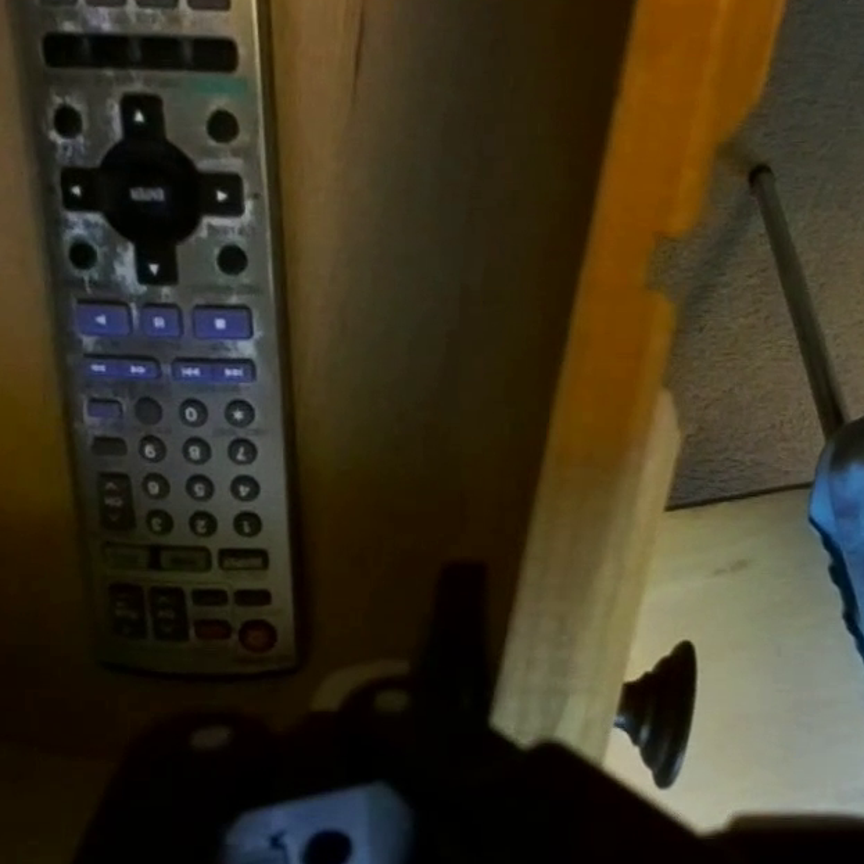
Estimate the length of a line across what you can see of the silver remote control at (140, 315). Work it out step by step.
Actual size ≈ 5.3 cm
Endpoints: (56, 321), (282, 307)
Apparent size = √((282 - 56)² + (321 - 307)²) = 226 px
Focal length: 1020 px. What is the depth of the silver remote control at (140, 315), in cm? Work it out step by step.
Depth = focal length × actual size / apparent size = 1020 × 5.3 / 226 = 23.9 cm
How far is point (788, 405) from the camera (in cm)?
85.0
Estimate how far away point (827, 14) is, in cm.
77.7
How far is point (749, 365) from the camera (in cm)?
84.4
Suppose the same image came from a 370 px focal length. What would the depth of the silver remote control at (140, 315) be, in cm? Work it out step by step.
Depth = focal length × actual size / apparent size = 370 × 5.3 / 226 = 8.7 cm
